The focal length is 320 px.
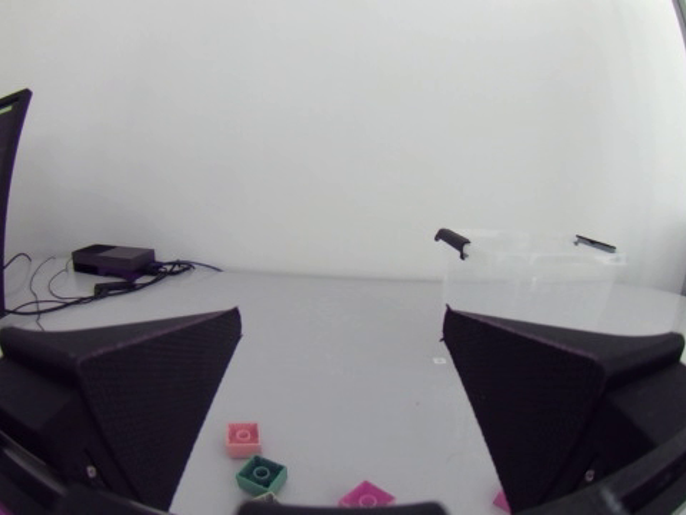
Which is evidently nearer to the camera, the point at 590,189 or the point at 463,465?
the point at 463,465

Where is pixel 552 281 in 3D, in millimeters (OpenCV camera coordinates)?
(270, 35, 356)

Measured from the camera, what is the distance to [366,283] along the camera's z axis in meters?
0.771

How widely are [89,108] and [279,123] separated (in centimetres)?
66.0

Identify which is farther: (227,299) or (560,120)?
(560,120)

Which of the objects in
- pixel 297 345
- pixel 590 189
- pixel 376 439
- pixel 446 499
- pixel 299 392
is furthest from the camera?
pixel 590 189

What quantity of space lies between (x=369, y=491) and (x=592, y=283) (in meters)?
0.396

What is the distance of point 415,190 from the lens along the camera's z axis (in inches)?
29.97

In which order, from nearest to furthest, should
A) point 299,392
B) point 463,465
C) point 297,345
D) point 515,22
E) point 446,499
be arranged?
point 446,499 < point 463,465 < point 299,392 < point 297,345 < point 515,22

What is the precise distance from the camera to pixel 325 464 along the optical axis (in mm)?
260

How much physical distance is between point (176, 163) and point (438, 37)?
761 mm

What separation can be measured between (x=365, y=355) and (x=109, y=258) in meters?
0.665

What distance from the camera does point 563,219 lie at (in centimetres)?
77.0

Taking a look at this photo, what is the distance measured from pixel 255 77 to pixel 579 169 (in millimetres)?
933

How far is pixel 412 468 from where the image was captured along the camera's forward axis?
0.253m

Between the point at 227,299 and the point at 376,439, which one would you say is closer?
the point at 376,439

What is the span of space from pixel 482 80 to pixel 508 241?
46.3 cm

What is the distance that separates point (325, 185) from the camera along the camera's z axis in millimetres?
762

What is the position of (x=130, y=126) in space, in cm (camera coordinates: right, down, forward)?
(-60.7, -36.0, 72.3)

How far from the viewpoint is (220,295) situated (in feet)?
2.150

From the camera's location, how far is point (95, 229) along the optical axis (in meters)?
0.797

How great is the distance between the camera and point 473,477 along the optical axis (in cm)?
23.3

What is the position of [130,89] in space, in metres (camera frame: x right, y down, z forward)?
(-0.617, -0.472, 0.695)
